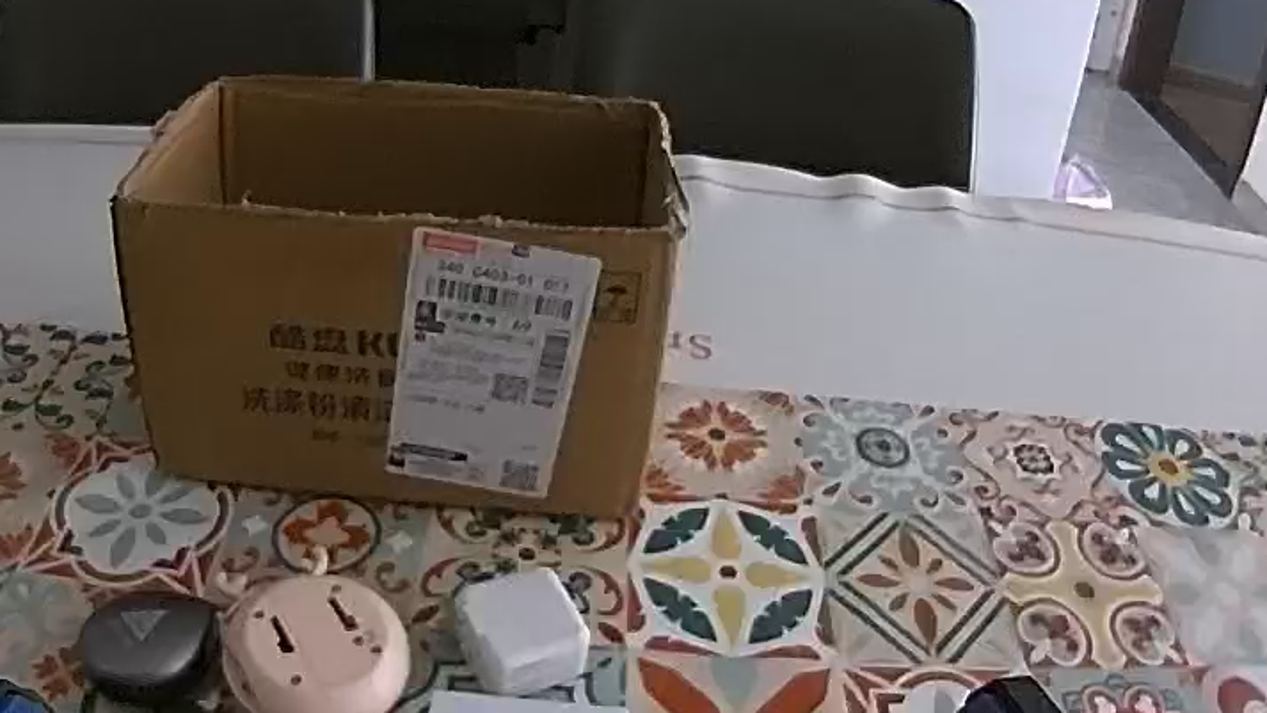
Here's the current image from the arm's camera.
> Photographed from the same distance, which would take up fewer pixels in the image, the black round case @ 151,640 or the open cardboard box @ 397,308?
The black round case
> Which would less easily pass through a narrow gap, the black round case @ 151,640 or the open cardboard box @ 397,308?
The open cardboard box
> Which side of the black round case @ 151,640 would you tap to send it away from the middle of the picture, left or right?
Right
